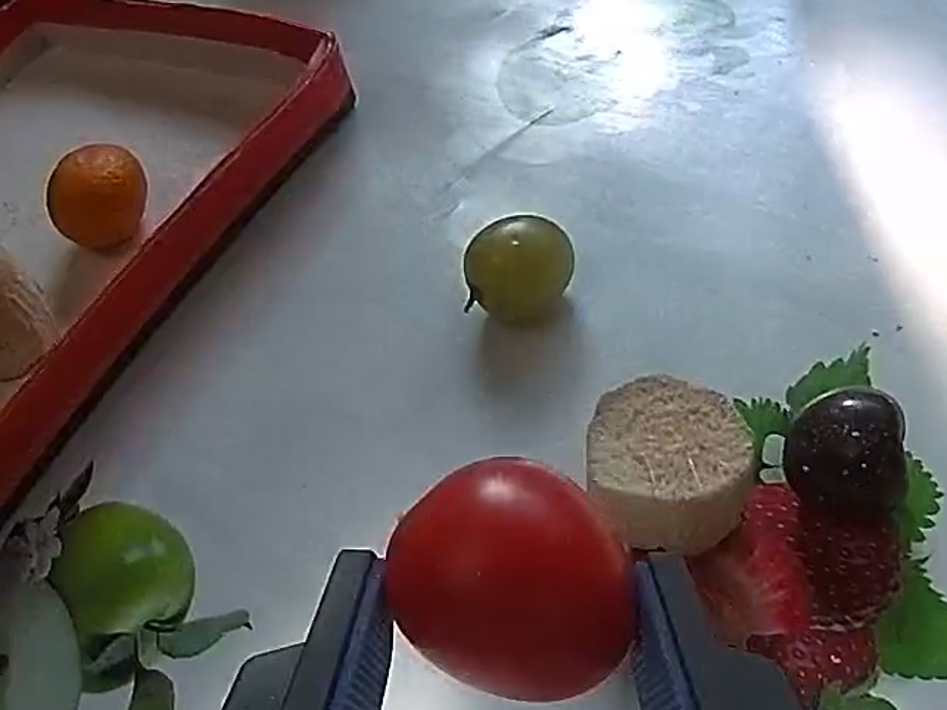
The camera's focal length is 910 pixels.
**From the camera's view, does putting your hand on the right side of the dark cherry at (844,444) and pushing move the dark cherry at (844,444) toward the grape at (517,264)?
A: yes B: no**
A

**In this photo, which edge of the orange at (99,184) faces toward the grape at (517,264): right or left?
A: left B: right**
B

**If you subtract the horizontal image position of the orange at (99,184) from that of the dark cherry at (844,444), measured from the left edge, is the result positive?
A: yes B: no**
A

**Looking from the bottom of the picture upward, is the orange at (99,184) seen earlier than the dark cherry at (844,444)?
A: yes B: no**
B

